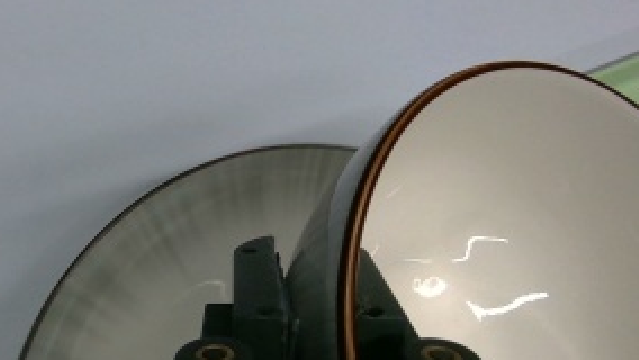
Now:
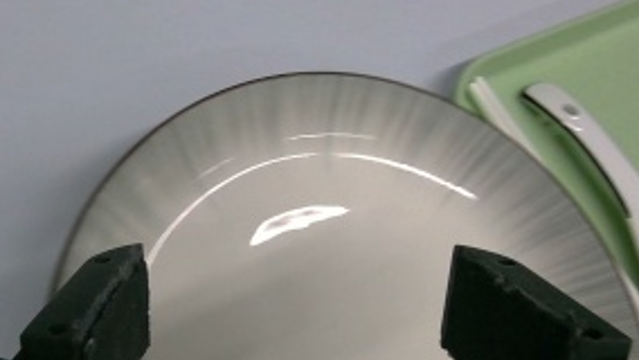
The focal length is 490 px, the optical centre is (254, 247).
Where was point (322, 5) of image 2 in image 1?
[316, 57]
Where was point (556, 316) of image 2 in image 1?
on the gripper
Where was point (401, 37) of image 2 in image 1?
[396, 92]
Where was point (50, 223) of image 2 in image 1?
[19, 292]
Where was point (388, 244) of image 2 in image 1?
hidden
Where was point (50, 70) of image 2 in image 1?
[27, 124]
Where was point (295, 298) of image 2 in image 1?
out of view
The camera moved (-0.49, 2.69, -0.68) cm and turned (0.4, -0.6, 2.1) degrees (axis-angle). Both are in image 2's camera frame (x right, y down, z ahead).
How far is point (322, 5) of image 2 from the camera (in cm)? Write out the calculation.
Match in image 1: (316, 57)
Lens distortion: small
With the camera's turn undone = (316, 57) rotated by (-0.4, 0.6, -2.1) degrees = (314, 58)
Parallax in y = 58 - 5 = 53 px
Pixels from centre = 58 - 247 = -189 px
Depth = (focal length · move down - pixels from centre · move ahead) / parallax = (490 · 2.69 - (-189) · (-0.68)) / 53 = (1318.1 - 128.52) / 53 = 1189.58 / 53 = 22.4 cm
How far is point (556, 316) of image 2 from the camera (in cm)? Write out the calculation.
Match in image 1: it moves with the camera, so can't triangulate
Depth by eye ≈ 7.2 cm
